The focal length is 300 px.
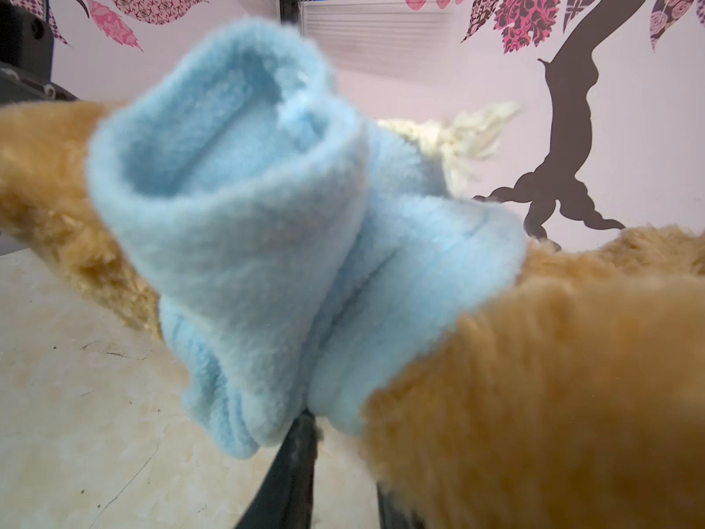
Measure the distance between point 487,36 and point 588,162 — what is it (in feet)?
0.80

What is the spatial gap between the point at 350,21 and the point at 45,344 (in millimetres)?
690

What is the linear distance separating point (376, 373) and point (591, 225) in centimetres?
56.1

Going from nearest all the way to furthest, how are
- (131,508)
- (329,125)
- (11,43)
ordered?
(329,125), (11,43), (131,508)

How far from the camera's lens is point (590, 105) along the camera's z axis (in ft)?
1.41

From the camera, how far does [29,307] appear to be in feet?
1.08

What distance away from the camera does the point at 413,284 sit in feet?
0.20

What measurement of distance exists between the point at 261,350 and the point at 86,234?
6.8cm

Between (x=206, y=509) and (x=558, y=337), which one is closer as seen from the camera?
(x=558, y=337)

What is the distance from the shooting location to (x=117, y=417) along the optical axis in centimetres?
24.3

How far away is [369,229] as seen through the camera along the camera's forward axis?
65mm

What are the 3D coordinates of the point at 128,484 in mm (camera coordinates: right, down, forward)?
(-157, 144, 209)

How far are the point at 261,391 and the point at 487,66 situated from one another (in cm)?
58.4

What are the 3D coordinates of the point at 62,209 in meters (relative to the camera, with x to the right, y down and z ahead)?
(-0.083, -0.015, 0.081)

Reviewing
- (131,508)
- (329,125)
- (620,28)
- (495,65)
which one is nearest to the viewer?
(329,125)

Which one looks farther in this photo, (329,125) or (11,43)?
(11,43)

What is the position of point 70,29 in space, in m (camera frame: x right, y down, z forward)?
(-0.419, -0.326, 0.411)

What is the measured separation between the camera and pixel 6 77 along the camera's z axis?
0.09m

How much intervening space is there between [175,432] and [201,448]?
28 millimetres

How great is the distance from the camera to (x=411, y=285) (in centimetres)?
6.2

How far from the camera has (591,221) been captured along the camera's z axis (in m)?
0.48

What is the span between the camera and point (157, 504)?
0.661 ft
